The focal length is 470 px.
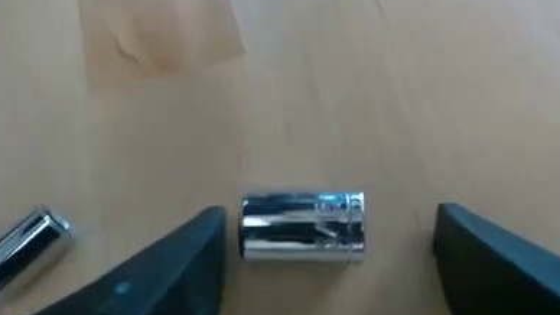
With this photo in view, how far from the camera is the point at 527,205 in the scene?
104mm

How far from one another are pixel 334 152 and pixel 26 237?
0.07 metres

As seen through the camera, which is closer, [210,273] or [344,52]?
[210,273]

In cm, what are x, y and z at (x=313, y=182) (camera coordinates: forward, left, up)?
(10.8, -0.8, -0.6)

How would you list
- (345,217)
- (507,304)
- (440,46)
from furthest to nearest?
(440,46) > (345,217) > (507,304)

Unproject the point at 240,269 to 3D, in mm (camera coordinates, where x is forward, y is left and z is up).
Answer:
(102, 8, -24)

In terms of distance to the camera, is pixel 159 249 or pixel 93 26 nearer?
pixel 159 249

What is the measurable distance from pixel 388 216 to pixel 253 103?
0.04 m

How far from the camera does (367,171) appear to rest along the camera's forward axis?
0.354ft

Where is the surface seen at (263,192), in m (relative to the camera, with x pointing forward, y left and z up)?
(0.107, 0.004, -0.008)

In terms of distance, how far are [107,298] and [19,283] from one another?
0.05 m

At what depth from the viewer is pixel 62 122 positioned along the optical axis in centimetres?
11.5

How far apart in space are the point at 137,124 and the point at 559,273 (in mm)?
92

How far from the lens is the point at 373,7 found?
0.401 ft

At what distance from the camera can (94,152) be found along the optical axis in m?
0.11

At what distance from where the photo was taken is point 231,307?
0.327ft

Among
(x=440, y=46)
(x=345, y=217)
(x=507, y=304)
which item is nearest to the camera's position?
(x=507, y=304)

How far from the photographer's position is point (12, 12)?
126 mm

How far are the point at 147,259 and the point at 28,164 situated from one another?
5.1 cm

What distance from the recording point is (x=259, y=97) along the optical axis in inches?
4.53

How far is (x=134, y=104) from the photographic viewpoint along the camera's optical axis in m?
0.12

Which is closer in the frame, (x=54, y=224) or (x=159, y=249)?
(x=159, y=249)

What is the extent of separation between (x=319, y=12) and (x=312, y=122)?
0.03 meters
